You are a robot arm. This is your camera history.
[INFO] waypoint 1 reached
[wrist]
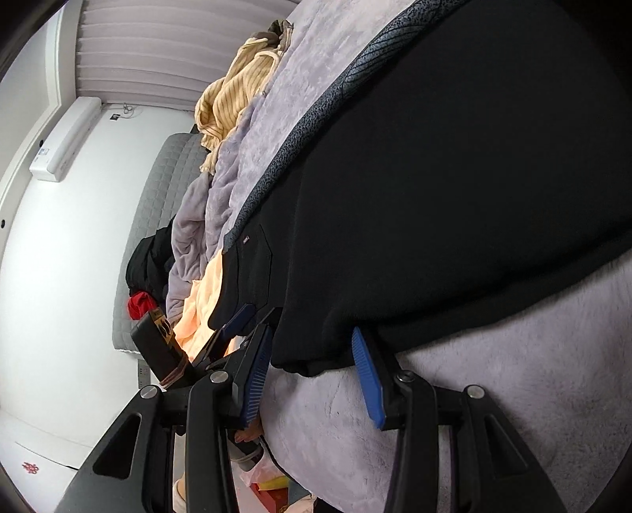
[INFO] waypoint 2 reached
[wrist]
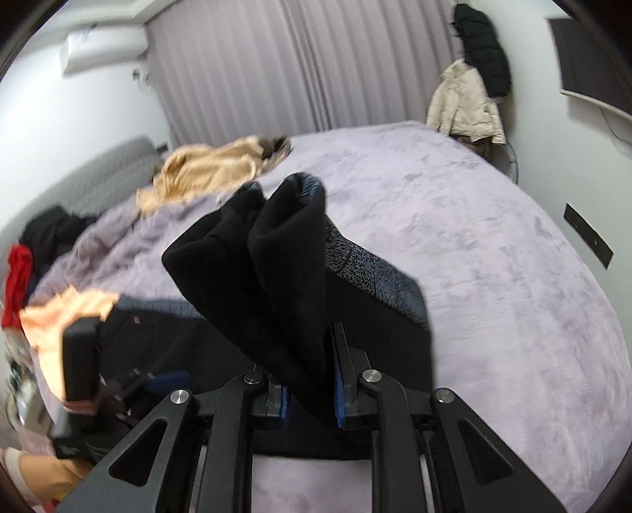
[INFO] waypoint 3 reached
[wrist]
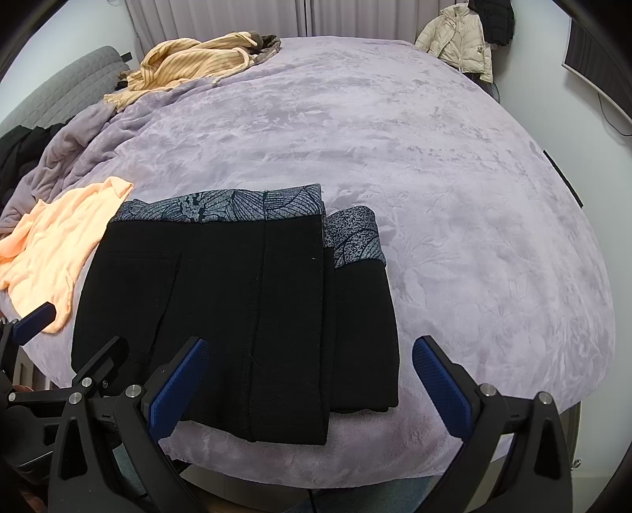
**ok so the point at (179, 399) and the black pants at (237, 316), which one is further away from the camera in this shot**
the black pants at (237, 316)

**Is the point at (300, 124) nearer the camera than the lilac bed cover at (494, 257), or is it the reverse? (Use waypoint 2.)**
the lilac bed cover at (494, 257)

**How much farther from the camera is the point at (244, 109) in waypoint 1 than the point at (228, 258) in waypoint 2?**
62.5 centimeters

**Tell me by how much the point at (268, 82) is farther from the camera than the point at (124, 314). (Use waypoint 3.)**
around 31.7 centimeters

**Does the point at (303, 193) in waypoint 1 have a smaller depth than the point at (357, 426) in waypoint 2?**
no

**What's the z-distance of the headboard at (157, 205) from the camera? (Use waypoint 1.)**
around 132.4 centimeters

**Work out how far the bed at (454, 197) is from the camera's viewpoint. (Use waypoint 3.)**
around 25.2 centimeters

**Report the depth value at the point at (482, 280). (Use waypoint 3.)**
around 19.8 centimeters

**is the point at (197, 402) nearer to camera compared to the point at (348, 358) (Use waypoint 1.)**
yes

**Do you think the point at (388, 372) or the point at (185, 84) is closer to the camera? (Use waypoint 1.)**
the point at (388, 372)

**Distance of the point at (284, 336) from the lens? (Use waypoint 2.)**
around 8.2 centimeters

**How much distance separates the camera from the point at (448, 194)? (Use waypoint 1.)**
around 8.6 centimeters

